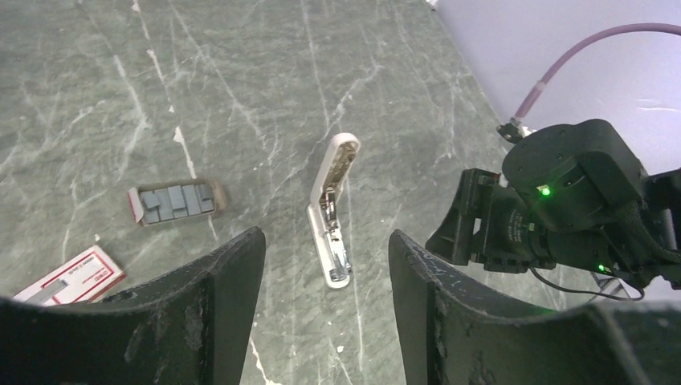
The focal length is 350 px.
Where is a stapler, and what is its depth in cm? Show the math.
Pixel: (332, 210)
Endpoints: (326, 285), (336, 134)
Size in pixels = sqrt((336 - 326)^2 + (285 - 134)^2) = 151 px
Physical size: about 17.0 cm
Depth = focal length * physical size / size in pixels = 350 * 17.0 / 151 = 39.4 cm
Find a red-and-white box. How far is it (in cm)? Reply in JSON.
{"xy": [71, 277], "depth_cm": 28.5}
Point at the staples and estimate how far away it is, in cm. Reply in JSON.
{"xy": [171, 200], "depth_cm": 35.7}
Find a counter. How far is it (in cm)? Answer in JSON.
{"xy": [241, 79], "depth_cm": 46.5}
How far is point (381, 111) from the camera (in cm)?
56.2
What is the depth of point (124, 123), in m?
0.372
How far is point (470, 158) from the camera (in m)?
0.613
